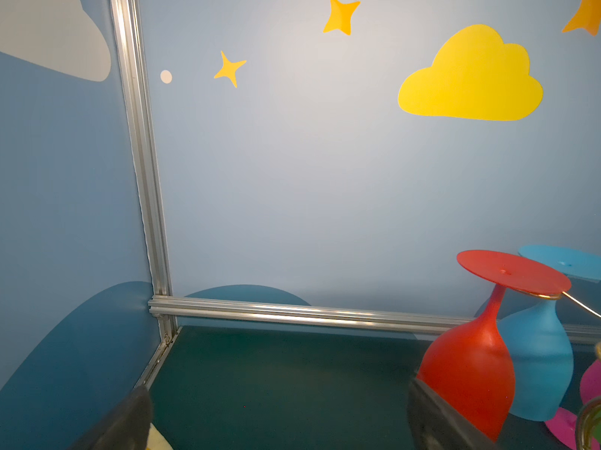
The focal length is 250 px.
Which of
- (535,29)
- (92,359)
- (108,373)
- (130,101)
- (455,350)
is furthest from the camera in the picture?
(535,29)

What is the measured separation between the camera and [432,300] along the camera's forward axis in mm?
625

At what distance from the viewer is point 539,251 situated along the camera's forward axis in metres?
0.288

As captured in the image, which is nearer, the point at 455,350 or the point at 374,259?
the point at 455,350

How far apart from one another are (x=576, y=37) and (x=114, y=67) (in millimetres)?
763

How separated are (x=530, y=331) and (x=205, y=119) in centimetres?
54.3

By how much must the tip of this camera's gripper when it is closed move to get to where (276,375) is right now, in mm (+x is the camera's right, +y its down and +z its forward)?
(-39, 225, 396)

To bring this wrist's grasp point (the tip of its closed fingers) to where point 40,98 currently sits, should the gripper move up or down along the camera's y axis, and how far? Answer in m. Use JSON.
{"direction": "up", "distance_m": 0.209}

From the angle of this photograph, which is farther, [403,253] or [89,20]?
[403,253]

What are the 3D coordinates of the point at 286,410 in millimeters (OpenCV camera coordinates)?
(-25, 309, 423)

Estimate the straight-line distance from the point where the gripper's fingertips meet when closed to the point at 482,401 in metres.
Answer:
0.238

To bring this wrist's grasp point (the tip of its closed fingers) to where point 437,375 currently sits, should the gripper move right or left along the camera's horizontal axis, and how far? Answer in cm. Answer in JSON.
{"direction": "right", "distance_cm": 14.2}

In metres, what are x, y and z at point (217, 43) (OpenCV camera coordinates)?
(-0.144, -0.284, 0.447)

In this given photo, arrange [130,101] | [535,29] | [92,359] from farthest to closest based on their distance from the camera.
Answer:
[535,29]
[130,101]
[92,359]

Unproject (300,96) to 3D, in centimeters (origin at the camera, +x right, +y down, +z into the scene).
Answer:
(-0.4, -21.2, 48.0)

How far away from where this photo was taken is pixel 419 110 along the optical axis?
1.660ft

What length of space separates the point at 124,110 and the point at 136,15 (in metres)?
0.139

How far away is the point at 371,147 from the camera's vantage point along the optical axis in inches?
20.30

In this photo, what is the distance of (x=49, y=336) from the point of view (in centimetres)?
30.2

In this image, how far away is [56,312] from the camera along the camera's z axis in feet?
1.031

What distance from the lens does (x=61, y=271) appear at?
325 mm

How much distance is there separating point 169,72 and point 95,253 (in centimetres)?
31.9

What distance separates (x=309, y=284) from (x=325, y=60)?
0.412 metres

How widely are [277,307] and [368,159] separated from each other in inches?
13.77

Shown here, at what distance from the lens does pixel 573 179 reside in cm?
56.1

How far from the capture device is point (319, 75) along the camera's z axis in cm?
47.4

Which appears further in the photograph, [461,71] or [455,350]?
[461,71]
